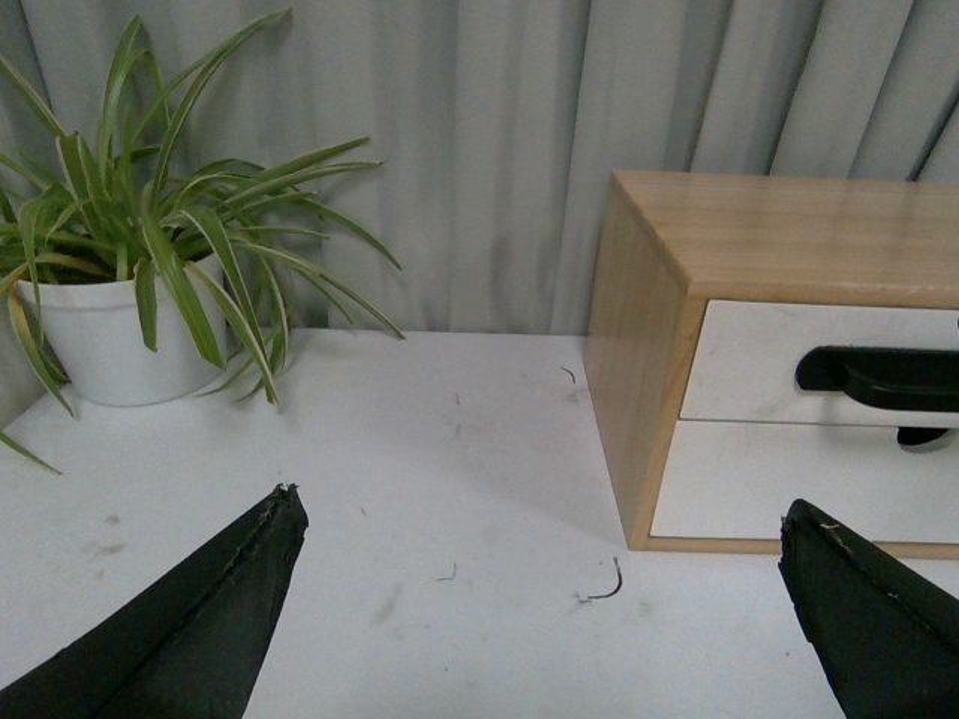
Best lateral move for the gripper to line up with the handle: right.
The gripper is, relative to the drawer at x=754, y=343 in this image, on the left.
